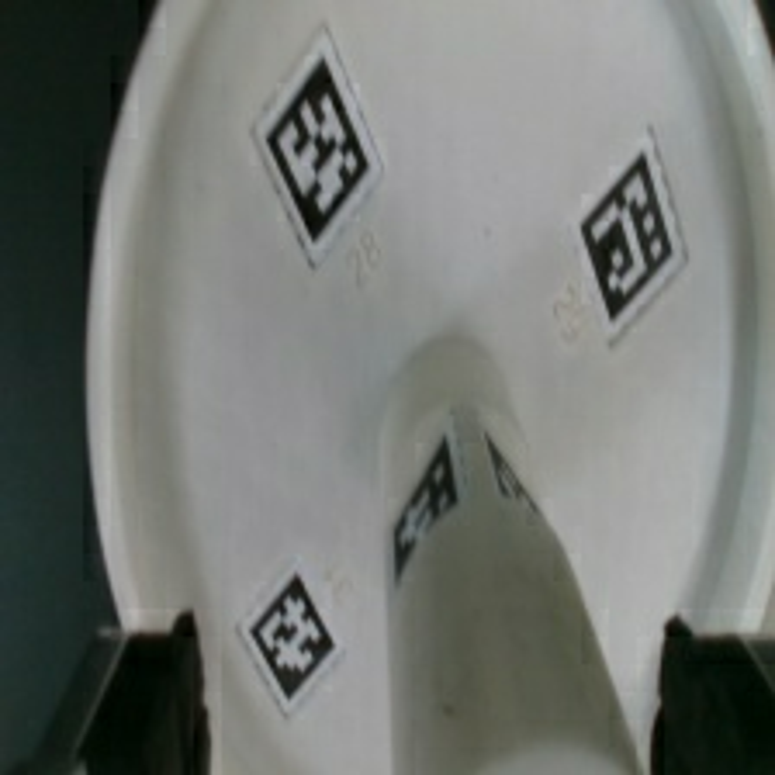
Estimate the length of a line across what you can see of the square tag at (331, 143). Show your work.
Physical span ~ 2.6 cm
Edges: (272, 168), (364, 130)
Span in pixels = sqrt((364 - 272)**2 + (168 - 130)**2) = 100 px
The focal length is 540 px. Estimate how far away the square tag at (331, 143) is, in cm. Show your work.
Depth = focal length * physical span / span in pixels = 540 * 2.6 / 100 = 14.0 cm
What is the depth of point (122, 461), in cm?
15.9
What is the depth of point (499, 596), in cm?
10.1
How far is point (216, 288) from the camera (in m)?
0.157
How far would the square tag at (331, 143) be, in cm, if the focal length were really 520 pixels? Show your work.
Depth = focal length * physical span / span in pixels = 520 * 2.6 / 100 = 13.5 cm
